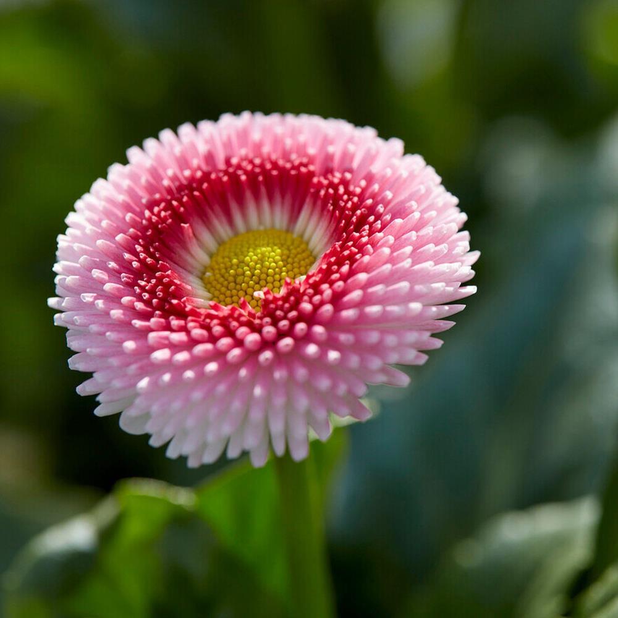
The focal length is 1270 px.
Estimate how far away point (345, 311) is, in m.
0.112
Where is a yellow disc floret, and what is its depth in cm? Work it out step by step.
Pixel: (255, 265)
Endpoints: (204, 283), (307, 246)
Span in the image = sqrt((307 - 204)^2 + (283 - 246)^2) = 109 px
Physical span ≈ 1.1 cm
Depth = focal length * physical span / span in the image = 1270 * 1.1 / 109 = 12.8 cm
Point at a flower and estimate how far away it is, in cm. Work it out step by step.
Pixel: (256, 279)
Endpoints: (67, 338), (463, 217)
Span in the image = sqrt((463 - 67)^2 + (338 - 217)^2) = 414 px
Physical span ≈ 3.8 cm
Depth = focal length * physical span / span in the image = 1270 * 3.8 / 414 = 11.7 cm
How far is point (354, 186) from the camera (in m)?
0.125
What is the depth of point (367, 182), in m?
0.126
